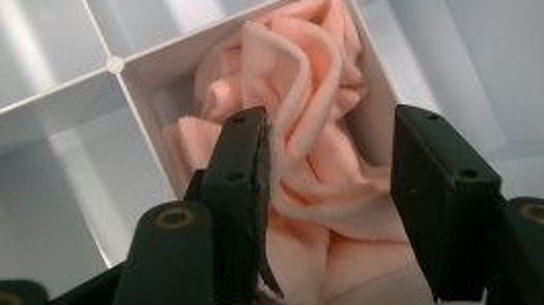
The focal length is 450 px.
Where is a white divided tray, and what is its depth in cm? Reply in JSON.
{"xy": [29, 152], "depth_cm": 14.4}
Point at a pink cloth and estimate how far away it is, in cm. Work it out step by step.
Pixel: (283, 68)
Edges: (241, 29), (340, 293)
Span in the image = √((340 - 241)² + (293 - 29)²) = 282 px
Actual span ≈ 7.1 cm
Depth = focal length · actual span / span in the image = 450 · 7.1 / 282 = 11.3 cm
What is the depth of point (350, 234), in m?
0.11
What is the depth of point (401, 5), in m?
0.17
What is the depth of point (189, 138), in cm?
11.8
